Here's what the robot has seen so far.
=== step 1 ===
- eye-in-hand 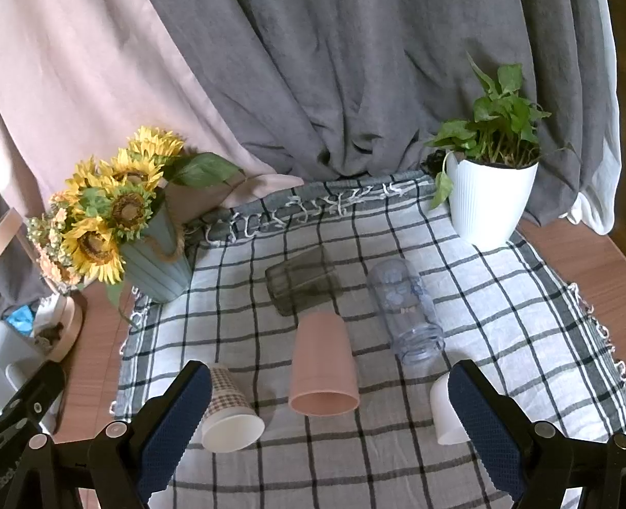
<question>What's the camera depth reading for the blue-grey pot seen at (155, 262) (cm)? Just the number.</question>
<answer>44.2</answer>
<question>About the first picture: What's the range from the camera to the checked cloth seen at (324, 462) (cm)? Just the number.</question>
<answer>28.2</answer>
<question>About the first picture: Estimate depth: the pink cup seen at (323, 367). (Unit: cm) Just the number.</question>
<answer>30.0</answer>
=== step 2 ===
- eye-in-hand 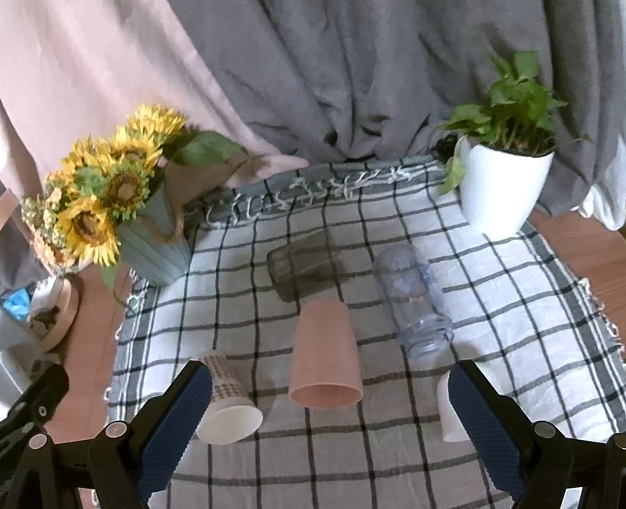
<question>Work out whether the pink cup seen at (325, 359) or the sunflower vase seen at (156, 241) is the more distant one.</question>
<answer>sunflower vase</answer>
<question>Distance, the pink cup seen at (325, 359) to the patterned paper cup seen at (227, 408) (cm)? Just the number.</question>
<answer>10.6</answer>
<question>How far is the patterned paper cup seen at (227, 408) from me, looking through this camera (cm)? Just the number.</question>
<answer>26.8</answer>
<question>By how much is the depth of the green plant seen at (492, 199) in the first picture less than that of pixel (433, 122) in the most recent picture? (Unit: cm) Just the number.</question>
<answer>12.1</answer>
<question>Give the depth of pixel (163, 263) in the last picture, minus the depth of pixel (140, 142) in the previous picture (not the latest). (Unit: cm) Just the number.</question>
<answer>6.2</answer>
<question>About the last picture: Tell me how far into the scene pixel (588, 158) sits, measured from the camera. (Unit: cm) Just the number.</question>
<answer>32.2</answer>
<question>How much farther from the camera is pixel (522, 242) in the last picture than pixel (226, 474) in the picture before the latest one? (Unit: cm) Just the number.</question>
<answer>11.1</answer>
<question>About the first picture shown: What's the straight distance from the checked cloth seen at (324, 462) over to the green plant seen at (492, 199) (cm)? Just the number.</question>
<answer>38.3</answer>
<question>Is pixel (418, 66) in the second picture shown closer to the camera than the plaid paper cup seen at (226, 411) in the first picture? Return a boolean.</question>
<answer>false</answer>
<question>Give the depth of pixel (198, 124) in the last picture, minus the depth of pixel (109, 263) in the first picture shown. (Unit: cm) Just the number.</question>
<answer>11.3</answer>
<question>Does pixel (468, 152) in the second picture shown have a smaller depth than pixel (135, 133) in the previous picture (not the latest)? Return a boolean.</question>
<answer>true</answer>
